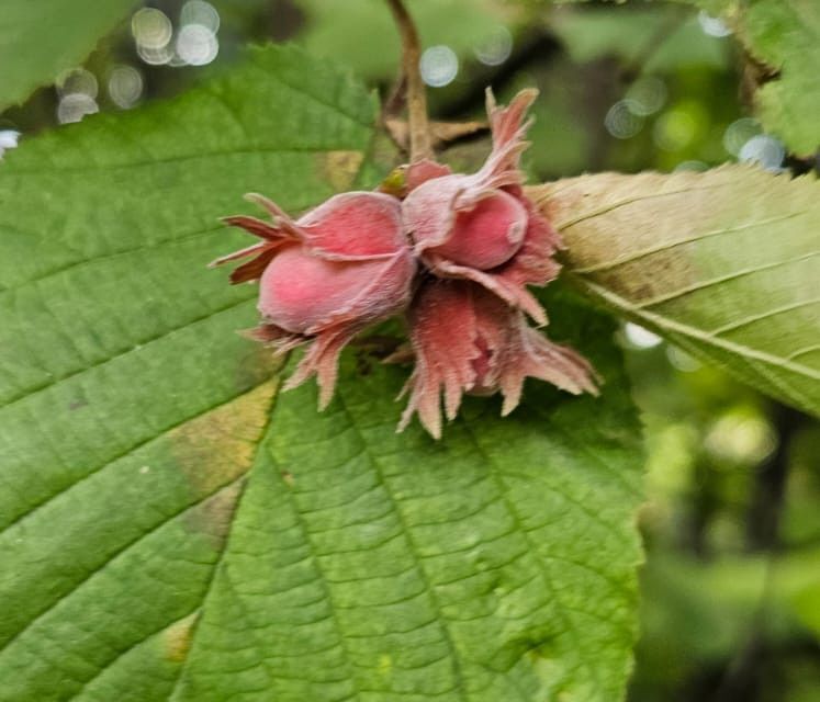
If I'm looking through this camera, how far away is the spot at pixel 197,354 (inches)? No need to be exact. About 9in.
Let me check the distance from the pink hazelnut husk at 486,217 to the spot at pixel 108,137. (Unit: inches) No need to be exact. About 3in.
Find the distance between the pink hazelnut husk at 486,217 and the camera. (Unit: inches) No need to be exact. About 8in.
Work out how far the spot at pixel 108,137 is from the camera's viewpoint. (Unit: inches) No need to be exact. About 10in.
